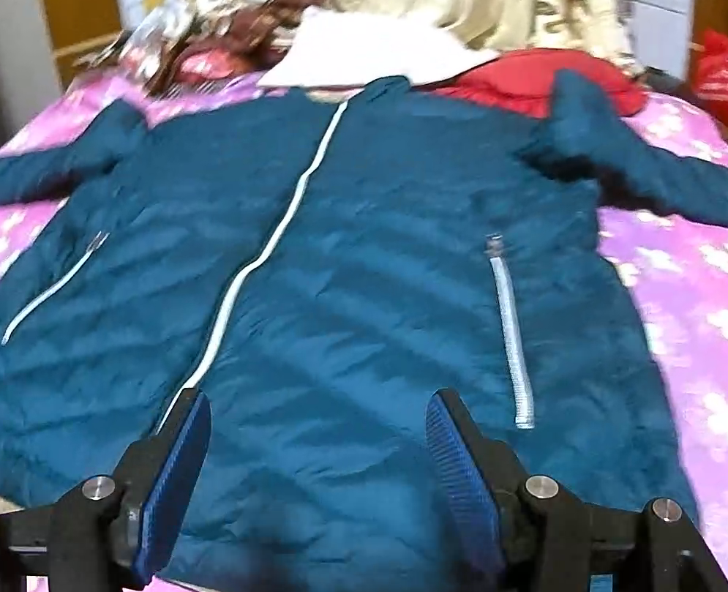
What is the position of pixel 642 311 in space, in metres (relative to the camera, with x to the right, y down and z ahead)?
(0.222, 0.013, 0.312)

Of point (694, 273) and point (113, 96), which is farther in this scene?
point (113, 96)

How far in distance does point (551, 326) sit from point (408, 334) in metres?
0.10

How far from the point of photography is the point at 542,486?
0.251ft

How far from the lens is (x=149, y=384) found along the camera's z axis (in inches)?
8.97

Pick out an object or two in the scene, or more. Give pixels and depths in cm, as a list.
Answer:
- whole jacket [344, 276]: 29.5 cm

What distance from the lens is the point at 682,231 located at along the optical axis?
0.40 meters

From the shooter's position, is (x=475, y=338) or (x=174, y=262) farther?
(x=174, y=262)

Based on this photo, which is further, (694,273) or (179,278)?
(694,273)

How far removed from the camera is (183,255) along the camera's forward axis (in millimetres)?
312

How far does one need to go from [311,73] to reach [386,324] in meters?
0.65

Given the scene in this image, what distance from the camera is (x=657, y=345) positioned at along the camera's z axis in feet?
0.93

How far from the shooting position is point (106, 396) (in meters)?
0.22

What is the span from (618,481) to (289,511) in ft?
0.52

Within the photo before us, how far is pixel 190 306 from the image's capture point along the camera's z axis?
0.898 ft

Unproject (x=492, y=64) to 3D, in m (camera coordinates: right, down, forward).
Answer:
(0.229, -0.389, 0.678)

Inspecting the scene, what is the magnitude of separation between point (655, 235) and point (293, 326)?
0.38 meters

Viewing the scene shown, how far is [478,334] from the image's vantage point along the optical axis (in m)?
0.27
